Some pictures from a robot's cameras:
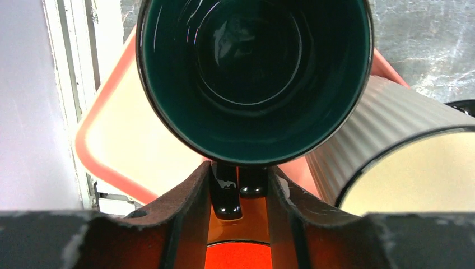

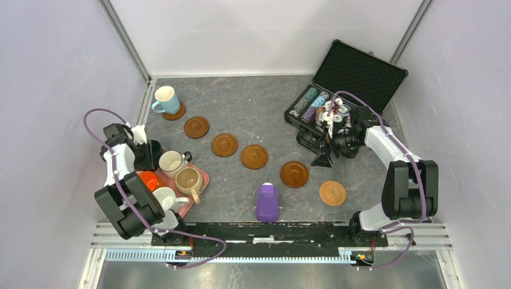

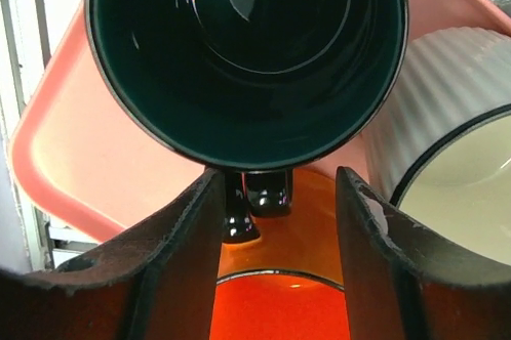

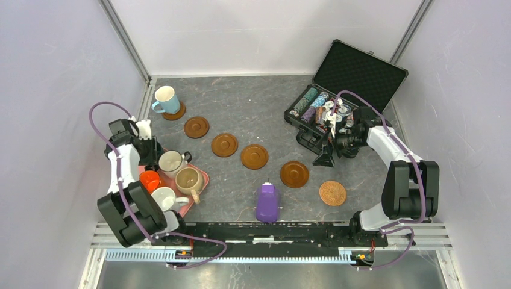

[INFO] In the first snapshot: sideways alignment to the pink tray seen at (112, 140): 4.2 inches to the left
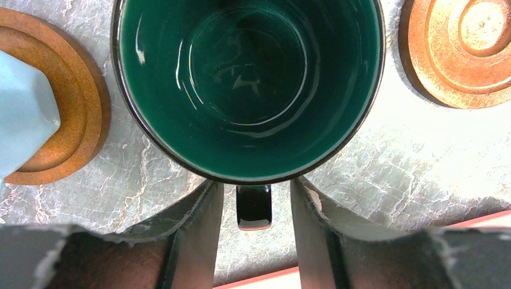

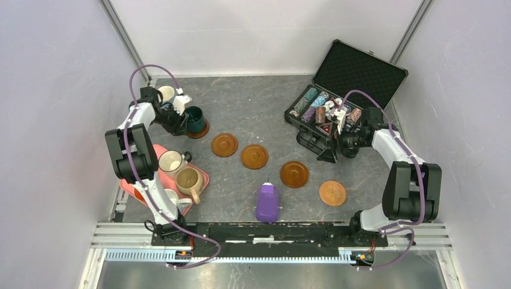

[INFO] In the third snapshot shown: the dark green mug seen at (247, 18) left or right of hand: left
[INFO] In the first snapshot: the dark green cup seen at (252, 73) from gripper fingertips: 2.3 inches
